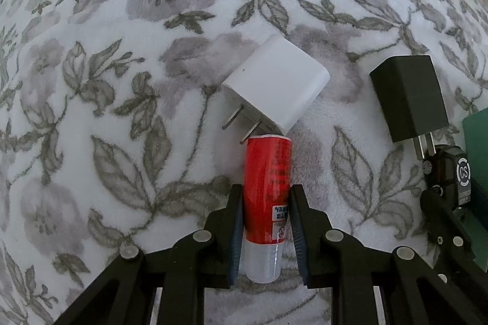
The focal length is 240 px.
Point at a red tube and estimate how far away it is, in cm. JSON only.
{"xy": [268, 198], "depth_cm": 10.4}
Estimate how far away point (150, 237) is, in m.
0.112
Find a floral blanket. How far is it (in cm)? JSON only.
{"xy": [111, 82], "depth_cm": 13.1}
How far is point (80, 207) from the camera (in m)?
0.110
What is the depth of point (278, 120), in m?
0.110
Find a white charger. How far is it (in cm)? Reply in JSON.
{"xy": [277, 82], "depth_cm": 11.4}
